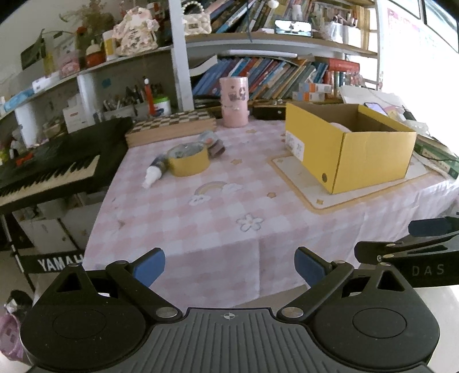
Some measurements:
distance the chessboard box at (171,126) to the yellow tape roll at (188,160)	0.253 metres
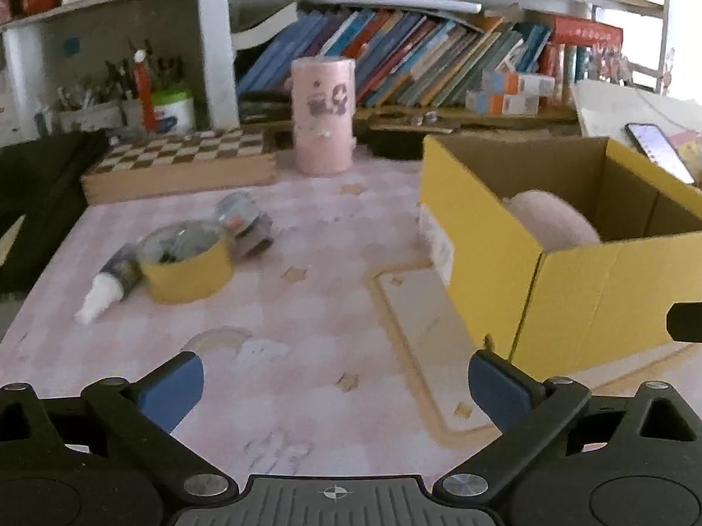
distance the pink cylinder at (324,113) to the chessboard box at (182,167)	0.209 metres
